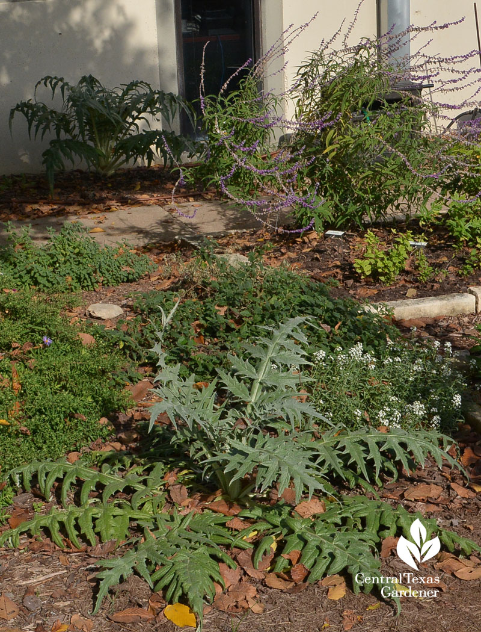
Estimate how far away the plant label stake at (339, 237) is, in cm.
627.0
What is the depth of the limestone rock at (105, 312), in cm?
503.5
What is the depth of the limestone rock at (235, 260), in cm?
562.1
